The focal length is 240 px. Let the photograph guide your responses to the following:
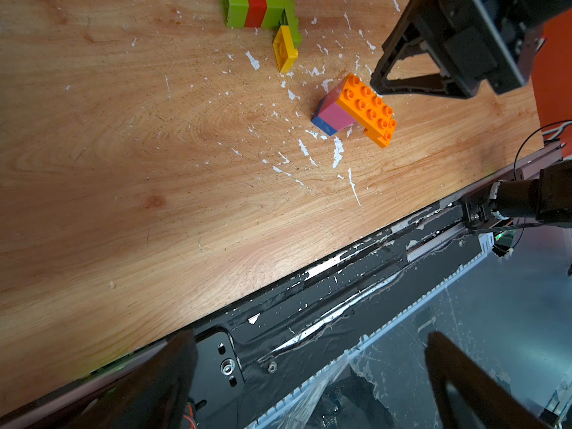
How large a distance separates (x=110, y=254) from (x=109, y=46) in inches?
6.80

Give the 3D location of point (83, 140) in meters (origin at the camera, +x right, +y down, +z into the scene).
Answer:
(-0.171, -0.059, 0.221)

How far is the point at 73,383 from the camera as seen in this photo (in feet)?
0.728

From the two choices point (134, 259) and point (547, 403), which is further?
point (547, 403)

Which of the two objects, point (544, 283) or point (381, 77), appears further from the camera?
point (544, 283)

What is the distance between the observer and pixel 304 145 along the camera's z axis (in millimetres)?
289

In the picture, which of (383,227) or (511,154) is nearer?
(383,227)

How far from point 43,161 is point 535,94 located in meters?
0.866

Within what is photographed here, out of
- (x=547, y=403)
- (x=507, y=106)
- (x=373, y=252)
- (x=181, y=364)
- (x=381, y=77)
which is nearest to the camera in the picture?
(x=181, y=364)

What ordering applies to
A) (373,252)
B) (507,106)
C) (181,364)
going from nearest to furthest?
(181,364)
(373,252)
(507,106)

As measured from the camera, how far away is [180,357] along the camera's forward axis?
9.6 centimetres

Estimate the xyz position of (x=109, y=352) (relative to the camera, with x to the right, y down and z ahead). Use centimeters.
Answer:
(-15.2, 11.2, 22.8)

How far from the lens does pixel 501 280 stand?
42.6 cm

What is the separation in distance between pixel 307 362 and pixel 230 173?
226 mm

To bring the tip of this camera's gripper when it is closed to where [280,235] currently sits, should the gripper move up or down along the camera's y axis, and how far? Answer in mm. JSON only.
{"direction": "up", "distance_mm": 26}

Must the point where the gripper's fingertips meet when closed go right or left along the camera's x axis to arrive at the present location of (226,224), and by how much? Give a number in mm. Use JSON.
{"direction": "left", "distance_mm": 70}

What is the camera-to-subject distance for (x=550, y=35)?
1.502 ft

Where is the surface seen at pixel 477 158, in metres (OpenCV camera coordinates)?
(0.353, -0.097, 0.406)

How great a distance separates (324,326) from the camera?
11.73 inches

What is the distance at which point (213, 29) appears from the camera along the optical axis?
0.255 meters

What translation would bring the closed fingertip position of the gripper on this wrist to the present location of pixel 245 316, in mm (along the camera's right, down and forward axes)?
(-52, 55, 172)

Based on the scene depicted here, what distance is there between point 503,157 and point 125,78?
613mm

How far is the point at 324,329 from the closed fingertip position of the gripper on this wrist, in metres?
0.222

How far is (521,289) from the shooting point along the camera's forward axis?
17.67 inches

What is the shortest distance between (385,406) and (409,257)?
19.6 cm

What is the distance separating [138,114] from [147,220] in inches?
3.63

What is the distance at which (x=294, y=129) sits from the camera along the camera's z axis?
28.5 centimetres
